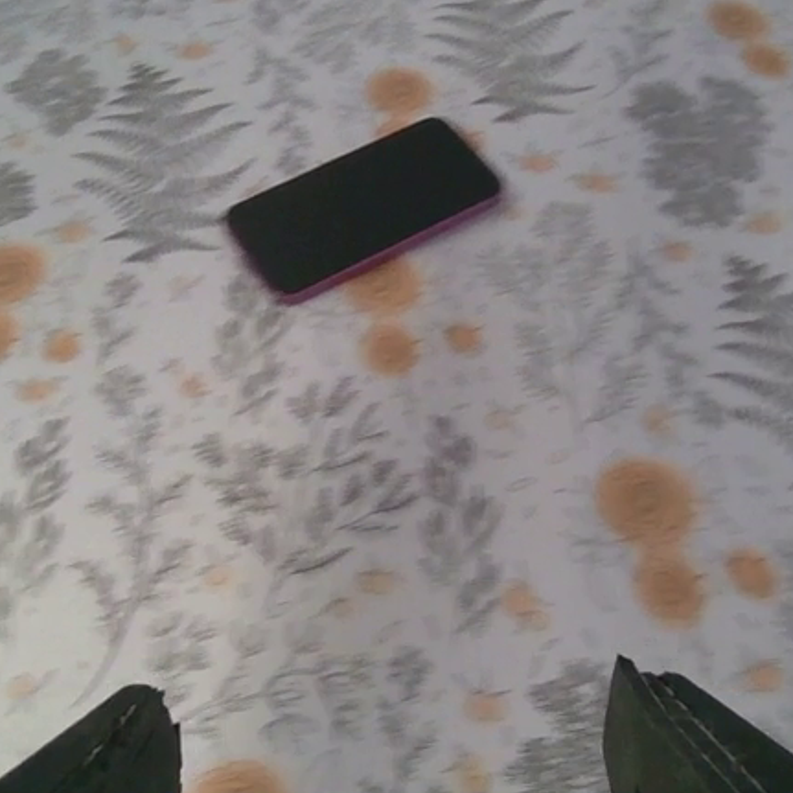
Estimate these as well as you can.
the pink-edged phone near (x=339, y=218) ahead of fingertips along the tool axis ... 36.3 centimeters.
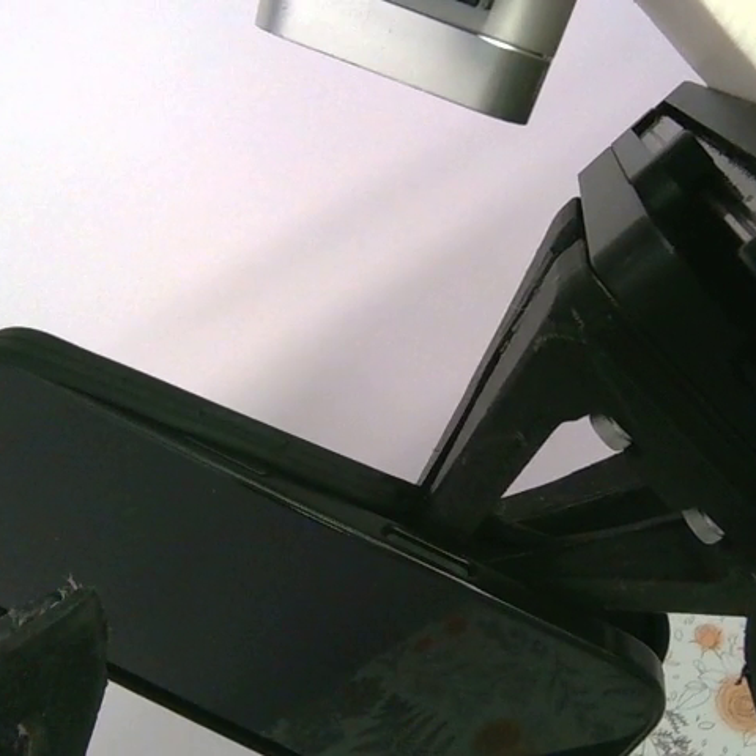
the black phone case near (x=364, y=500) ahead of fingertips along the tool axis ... 3.6 centimeters.
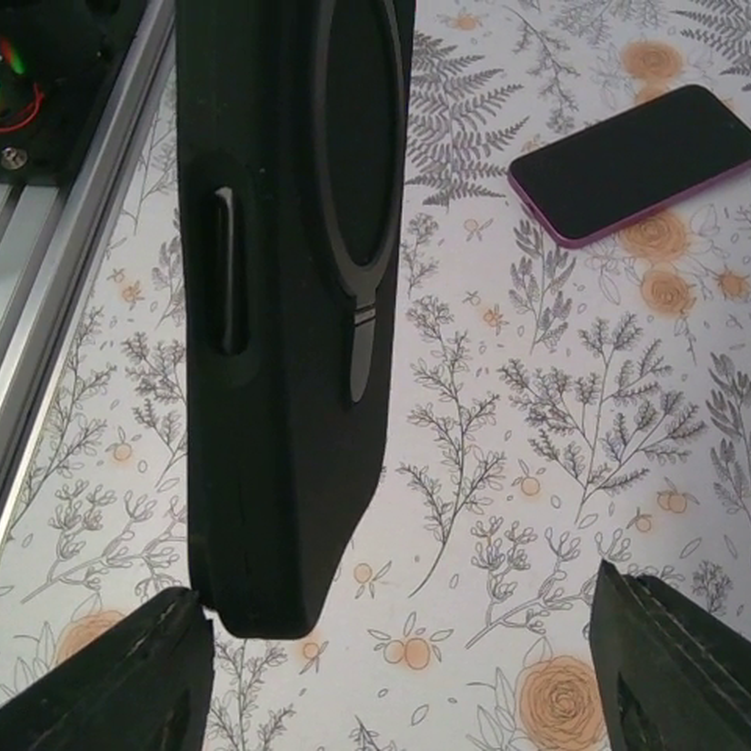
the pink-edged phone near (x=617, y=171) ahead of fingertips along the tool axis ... 34.6 centimeters.
